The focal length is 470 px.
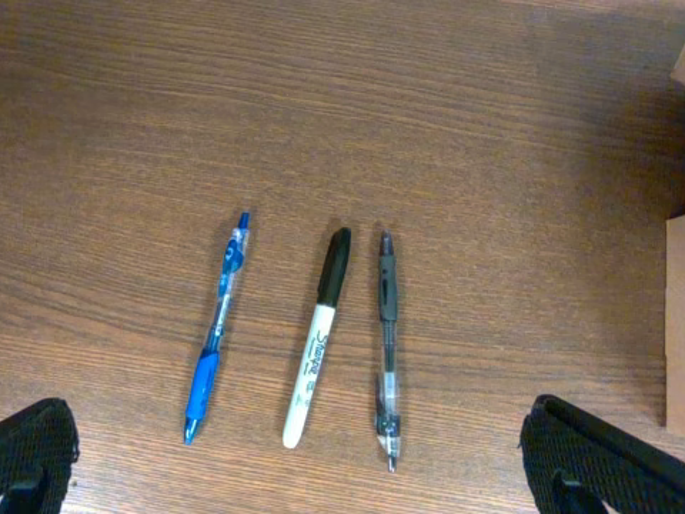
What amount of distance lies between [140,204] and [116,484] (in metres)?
0.17

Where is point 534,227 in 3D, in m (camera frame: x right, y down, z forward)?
(0.124, -0.019, 0.311)

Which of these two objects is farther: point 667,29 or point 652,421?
point 667,29

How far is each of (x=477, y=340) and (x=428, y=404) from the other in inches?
1.98

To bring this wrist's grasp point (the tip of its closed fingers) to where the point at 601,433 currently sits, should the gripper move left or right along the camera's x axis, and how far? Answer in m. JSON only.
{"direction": "right", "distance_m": 0.050}

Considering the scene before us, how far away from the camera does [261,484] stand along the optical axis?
273 mm

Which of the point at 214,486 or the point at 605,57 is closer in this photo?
the point at 214,486

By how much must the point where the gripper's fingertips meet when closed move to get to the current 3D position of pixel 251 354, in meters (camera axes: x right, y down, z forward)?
(-0.048, 0.027, 0.189)

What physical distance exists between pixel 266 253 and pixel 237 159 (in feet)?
0.22

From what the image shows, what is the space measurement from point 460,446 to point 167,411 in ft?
0.59

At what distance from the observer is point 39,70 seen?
30.2 cm

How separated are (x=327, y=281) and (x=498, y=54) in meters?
0.20

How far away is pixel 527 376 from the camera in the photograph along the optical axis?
0.971ft

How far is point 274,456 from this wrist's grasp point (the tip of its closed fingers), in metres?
0.20

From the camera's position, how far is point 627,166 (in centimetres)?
32.3

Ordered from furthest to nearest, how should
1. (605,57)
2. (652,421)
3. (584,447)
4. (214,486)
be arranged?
(605,57) > (652,421) > (214,486) > (584,447)

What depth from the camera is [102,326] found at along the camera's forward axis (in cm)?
27.9

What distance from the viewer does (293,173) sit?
11.97 inches

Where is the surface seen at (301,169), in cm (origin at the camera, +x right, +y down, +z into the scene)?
(-2.7, -5.8, 30.5)

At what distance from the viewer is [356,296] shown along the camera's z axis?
29.5 cm

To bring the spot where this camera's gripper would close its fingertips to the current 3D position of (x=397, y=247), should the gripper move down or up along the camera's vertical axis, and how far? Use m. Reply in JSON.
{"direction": "up", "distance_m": 0.040}

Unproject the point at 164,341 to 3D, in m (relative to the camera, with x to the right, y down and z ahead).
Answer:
(-0.111, 0.053, 0.281)

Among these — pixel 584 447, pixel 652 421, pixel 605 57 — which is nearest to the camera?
pixel 584 447

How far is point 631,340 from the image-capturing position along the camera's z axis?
0.999 ft

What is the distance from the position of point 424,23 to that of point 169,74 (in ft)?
0.59

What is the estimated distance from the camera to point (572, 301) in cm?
30.6
